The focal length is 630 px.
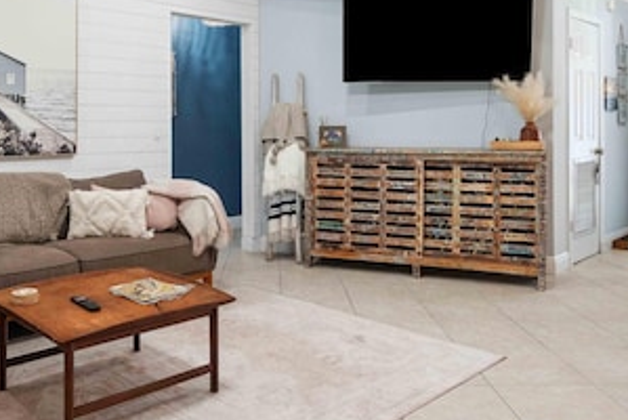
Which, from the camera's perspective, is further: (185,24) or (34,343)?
(185,24)

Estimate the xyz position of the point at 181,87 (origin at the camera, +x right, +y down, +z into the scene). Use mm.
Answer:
(-1422, -1321, 6484)

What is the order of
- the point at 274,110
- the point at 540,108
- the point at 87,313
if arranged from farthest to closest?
the point at 274,110 > the point at 540,108 > the point at 87,313

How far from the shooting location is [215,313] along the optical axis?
9.10ft

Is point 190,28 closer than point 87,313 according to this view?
No

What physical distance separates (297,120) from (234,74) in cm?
189

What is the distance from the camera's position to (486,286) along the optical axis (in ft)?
15.9

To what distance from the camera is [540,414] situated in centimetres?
280

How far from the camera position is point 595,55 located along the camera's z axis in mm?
5698

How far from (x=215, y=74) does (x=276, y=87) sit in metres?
1.41

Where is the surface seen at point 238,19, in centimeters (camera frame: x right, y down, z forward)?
(-70, -175, 552)

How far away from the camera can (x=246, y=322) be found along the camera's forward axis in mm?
3882

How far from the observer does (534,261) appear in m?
4.75

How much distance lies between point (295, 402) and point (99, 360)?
1081 mm

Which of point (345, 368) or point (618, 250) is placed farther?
point (618, 250)

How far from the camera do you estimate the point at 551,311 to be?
167 inches

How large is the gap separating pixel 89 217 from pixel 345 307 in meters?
1.77

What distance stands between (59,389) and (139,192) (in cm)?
161

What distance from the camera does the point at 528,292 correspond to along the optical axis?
4.69 meters

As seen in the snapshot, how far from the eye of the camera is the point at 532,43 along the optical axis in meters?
4.91

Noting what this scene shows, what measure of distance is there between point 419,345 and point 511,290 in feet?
4.83

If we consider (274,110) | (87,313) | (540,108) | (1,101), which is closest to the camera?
(87,313)

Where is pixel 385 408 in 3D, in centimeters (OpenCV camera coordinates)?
(29, 81, 280)
